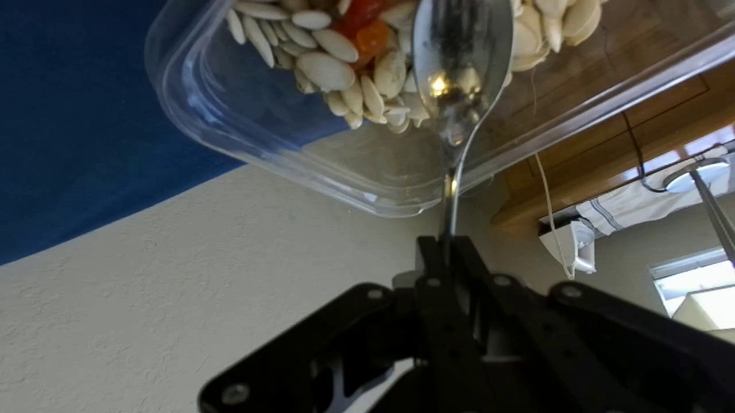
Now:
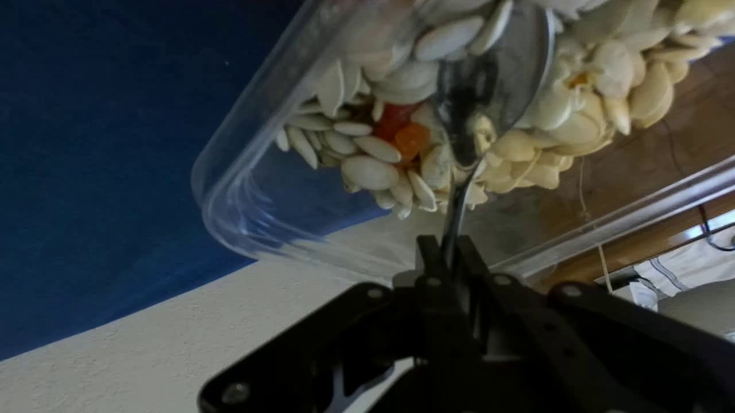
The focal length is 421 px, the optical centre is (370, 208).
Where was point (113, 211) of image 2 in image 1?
[49, 120]
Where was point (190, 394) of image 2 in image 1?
[147, 323]
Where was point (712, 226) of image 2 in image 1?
[647, 168]
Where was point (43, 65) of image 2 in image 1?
out of view
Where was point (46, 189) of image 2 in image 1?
out of view
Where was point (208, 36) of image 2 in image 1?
out of view
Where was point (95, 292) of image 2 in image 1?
[37, 212]
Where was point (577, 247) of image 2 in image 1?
[509, 156]
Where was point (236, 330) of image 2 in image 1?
[192, 263]
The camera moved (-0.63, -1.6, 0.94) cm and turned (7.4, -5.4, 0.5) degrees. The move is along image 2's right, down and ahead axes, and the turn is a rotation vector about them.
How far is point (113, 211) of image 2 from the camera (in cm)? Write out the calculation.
In image 1: (49, 120)
Lens distortion: small
Corrected for the turn = (49, 120) rotated by (-7.4, 5.4, -0.5) degrees = (112, 182)
Shift in y = 182 - 211 = -29 px
Pixels from centre = 182 - 208 = -26 px
Depth = (focal length * move down - pixels from centre * move ahead) / shift = (421 * (-1.6) - (-26) * 0.94) / (-29) = (-673.6 - (-24.44)) / (-29) = -649.16 / (-29) = 22.4 cm
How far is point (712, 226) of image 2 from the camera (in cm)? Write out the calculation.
In image 1: (647, 168)
Lens distortion: small
Corrected for the turn = (647, 168) rotated by (-7.4, 5.4, -0.5) degrees = (706, 219)
Shift in y = 219 - 226 = -7 px, too small to triangulate
Depth: about 99.7 cm
